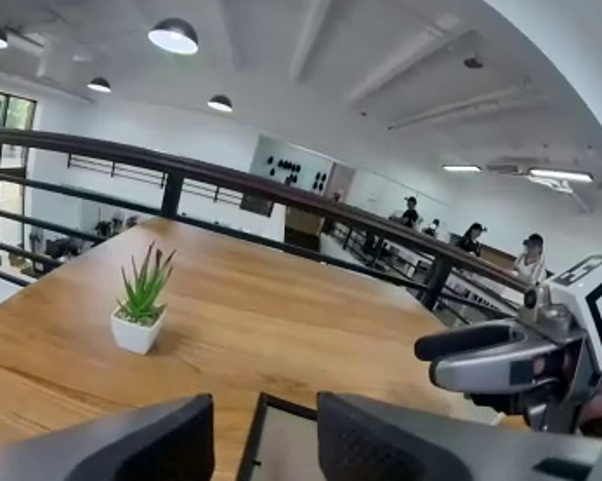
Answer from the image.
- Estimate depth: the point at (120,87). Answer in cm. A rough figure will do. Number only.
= 455
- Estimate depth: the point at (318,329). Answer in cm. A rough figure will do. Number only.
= 47
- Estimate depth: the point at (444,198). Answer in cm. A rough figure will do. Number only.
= 622
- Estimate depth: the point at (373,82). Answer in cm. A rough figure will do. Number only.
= 421
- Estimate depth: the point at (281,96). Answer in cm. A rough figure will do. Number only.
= 520
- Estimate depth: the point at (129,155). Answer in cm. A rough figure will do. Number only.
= 84
